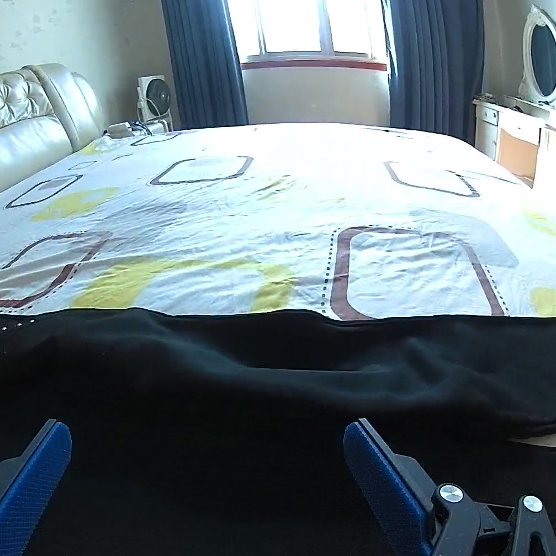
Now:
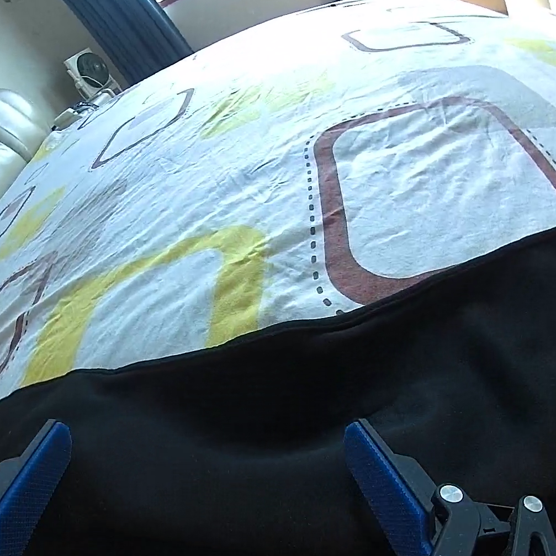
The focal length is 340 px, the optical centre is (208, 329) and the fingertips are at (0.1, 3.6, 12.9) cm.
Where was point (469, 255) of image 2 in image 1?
[417, 315]
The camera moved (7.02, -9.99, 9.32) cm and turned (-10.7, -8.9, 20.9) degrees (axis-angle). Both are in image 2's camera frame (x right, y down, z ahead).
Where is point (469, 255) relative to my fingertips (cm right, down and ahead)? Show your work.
Match in image 1: (417, 315)
Lens distortion: too large to triangulate
Depth by eye: about 15.2 cm
Right of the camera: about 15.2 cm
Down from the camera: about -4.3 cm
Offset = (right, down, depth) - fingertips = (15.2, -4.3, 15.2) - (0.1, 3.6, 12.9) = (15.1, -7.9, 2.3) cm
Would closing now pinch that exact spot? no
